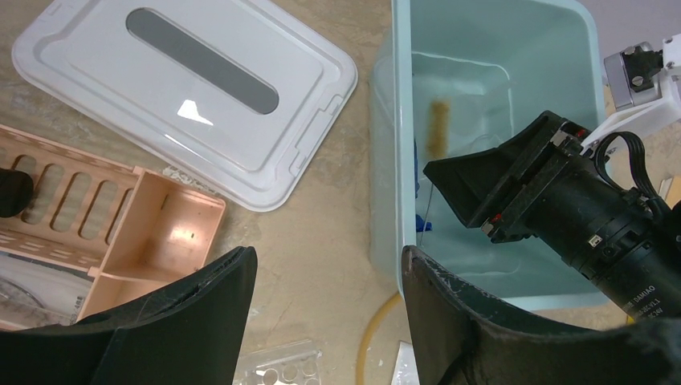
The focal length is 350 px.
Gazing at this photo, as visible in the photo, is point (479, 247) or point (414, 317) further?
point (479, 247)

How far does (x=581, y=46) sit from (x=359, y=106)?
0.769 ft

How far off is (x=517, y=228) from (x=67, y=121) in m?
0.415

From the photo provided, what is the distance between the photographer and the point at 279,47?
384mm

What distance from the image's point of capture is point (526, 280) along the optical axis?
0.349 m

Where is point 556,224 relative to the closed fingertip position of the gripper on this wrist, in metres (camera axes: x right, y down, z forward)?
(0.148, -0.006, 0.079)

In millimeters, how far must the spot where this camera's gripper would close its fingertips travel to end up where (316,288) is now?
241

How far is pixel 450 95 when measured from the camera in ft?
1.473

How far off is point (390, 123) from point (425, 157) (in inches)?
4.85

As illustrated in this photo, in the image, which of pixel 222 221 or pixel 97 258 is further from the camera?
pixel 222 221

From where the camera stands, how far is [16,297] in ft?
0.915

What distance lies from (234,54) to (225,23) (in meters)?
0.036

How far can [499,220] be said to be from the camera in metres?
0.251

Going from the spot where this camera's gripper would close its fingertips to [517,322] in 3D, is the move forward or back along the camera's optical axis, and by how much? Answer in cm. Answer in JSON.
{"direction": "back", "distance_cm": 7.8}

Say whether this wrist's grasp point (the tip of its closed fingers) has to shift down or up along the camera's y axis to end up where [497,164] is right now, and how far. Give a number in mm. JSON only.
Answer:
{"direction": "up", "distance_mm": 49}

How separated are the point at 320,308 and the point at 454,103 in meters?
0.305

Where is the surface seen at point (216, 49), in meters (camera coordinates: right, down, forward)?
(-0.137, -0.156, 0.364)

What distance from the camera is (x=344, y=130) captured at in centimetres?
40.7

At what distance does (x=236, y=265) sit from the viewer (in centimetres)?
12.0

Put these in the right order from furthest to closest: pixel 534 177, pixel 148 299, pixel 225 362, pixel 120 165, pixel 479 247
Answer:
pixel 479 247
pixel 120 165
pixel 534 177
pixel 225 362
pixel 148 299

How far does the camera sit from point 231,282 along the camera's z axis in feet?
0.377

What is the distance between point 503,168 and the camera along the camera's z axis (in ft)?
0.846

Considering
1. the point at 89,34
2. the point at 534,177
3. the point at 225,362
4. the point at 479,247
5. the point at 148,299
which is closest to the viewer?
the point at 148,299

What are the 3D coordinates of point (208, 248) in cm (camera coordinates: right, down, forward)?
(-12.5, 4.8, 31.4)

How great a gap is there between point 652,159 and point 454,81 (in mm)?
368

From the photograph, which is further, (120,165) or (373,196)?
(373,196)

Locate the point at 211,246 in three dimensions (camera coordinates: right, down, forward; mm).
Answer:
(-127, 48, 326)
